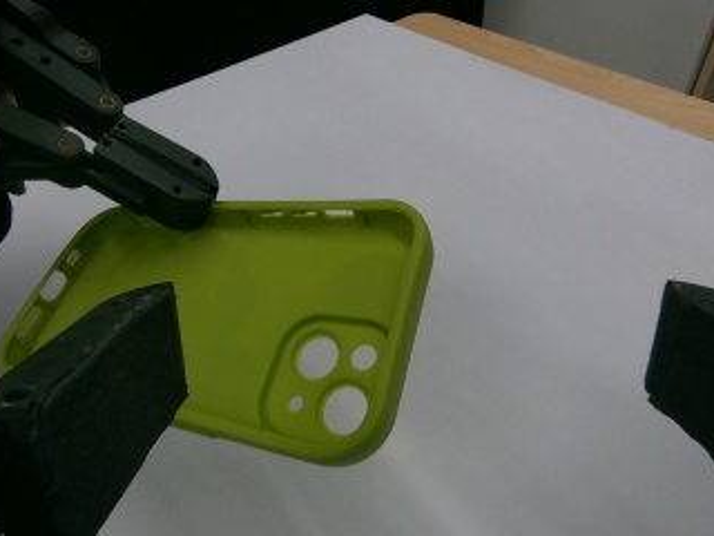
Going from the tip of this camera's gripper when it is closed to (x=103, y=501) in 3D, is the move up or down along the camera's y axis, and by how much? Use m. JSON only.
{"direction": "down", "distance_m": 0.026}

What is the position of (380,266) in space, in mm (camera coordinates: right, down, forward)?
(7, 0, 142)

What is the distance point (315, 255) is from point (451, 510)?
0.128m

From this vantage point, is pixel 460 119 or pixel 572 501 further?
pixel 460 119

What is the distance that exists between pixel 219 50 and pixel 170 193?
989mm

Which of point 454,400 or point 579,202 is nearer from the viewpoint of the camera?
point 454,400

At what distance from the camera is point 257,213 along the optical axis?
0.552 feet

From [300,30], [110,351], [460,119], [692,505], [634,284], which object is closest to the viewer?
[110,351]

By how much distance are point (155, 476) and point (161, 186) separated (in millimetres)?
144

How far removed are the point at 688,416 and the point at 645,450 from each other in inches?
6.10

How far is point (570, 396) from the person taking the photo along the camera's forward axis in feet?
0.758

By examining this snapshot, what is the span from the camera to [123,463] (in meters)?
0.072

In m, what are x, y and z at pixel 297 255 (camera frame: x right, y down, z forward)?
(-0.019, -0.004, 0.158)

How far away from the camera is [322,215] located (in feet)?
0.512

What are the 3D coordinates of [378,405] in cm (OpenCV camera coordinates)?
(0.5, 3.2, 11.1)

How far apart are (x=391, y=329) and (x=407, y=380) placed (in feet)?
0.443

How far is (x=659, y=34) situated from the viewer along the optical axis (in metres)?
1.261

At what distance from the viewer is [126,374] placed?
0.072 meters

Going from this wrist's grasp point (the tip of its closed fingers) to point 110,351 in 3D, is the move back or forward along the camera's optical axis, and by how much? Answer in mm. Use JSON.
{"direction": "back", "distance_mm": 43}

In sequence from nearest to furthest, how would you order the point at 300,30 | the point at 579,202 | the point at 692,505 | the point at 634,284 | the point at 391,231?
the point at 391,231, the point at 692,505, the point at 634,284, the point at 579,202, the point at 300,30

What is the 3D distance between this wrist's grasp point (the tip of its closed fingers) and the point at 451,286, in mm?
182

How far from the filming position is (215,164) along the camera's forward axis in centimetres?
41.4

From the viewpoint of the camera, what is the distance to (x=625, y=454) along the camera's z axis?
0.687 feet

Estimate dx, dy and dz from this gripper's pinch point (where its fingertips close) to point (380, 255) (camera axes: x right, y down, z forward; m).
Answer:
(-0.005, -0.010, 0.032)

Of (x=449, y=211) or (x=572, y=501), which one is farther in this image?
(x=449, y=211)

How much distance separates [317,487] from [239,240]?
119 mm

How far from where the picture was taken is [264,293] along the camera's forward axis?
0.507 ft
